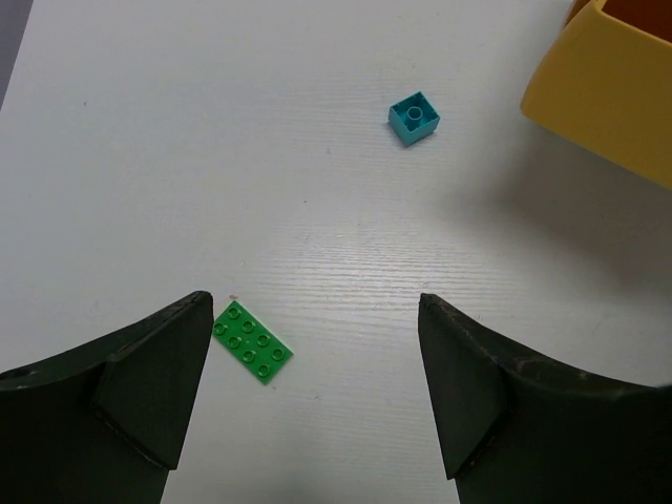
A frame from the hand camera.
How far is the green lego from my fingertips? Measure in inches. Just the number. -> 7.5
